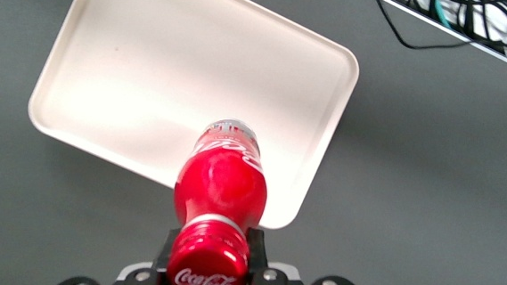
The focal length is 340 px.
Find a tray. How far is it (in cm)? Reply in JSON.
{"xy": [161, 53], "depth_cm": 46.1}
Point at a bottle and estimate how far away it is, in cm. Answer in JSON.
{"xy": [221, 192], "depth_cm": 15.5}
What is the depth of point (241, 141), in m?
0.20
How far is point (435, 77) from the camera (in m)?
0.50
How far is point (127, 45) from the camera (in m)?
0.46
